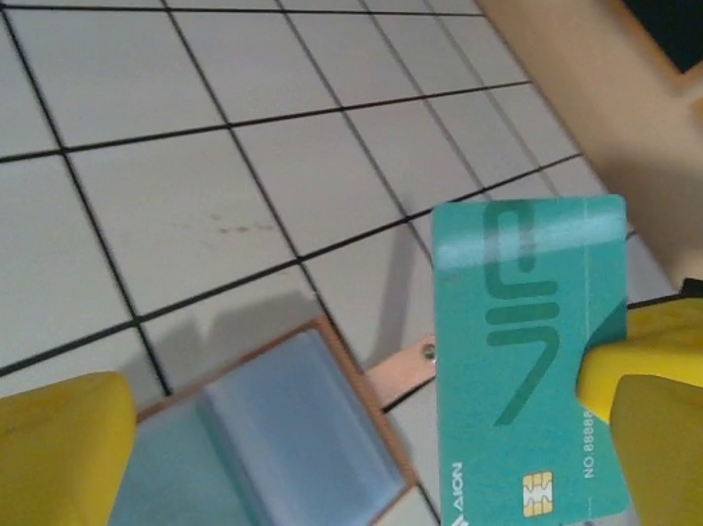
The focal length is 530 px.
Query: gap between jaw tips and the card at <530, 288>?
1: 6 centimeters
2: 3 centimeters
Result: 1: 6 centimeters
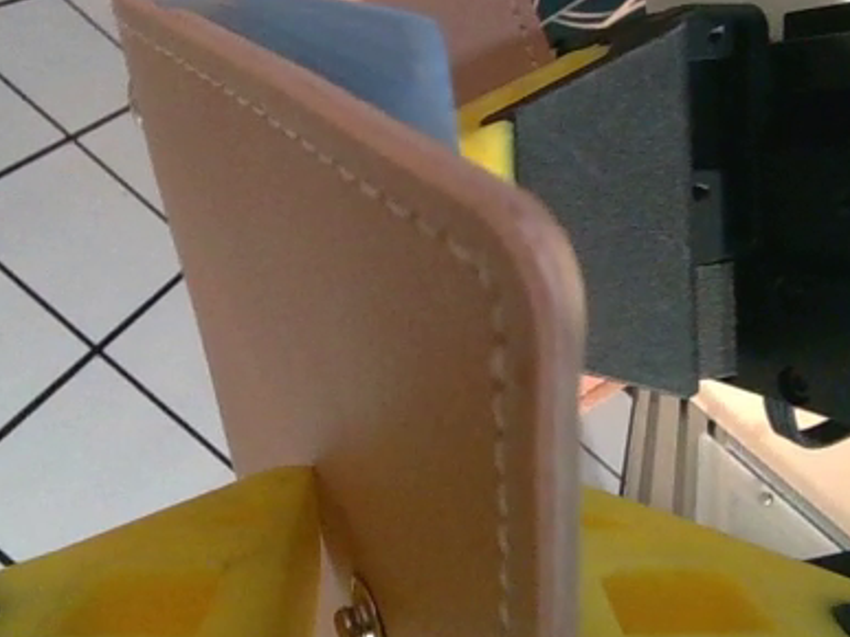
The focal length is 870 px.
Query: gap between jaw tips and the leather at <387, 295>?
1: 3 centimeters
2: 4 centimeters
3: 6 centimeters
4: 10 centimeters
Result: 2: 4 centimeters
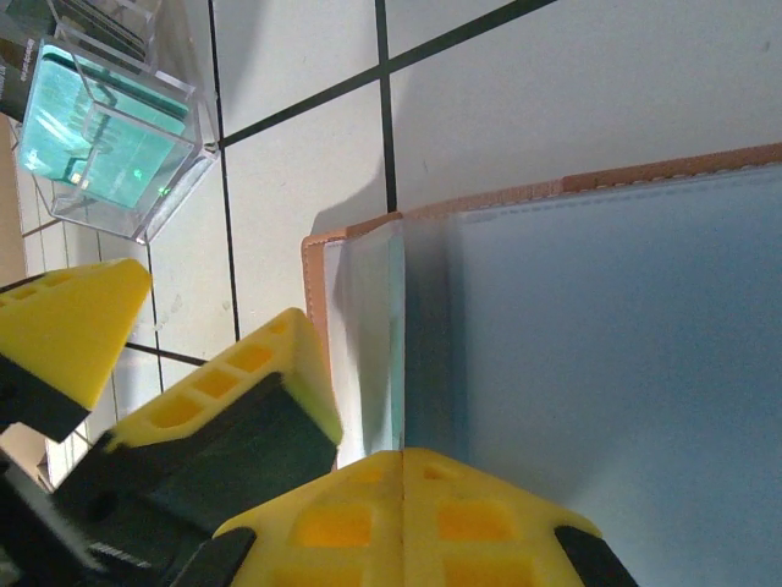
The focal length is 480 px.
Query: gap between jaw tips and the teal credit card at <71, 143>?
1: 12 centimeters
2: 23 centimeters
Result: 2: 23 centimeters
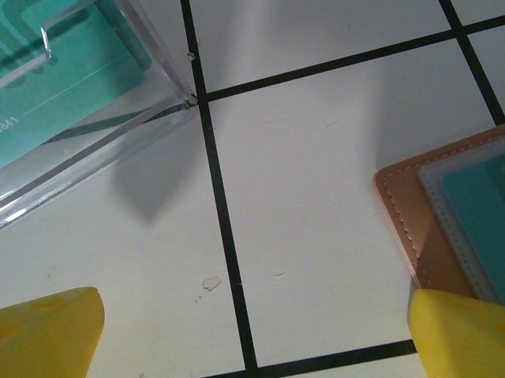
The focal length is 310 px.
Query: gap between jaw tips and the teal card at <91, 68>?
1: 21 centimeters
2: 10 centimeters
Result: 2: 10 centimeters
